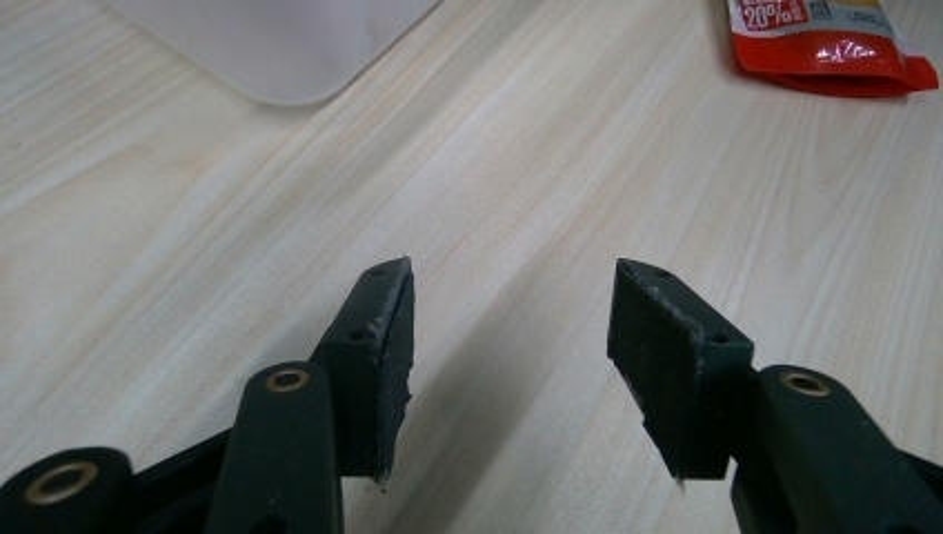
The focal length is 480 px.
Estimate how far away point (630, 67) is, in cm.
18.9
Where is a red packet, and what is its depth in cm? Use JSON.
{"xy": [830, 38], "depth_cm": 19.1}
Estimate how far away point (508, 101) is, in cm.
17.2
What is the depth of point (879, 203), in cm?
18.2
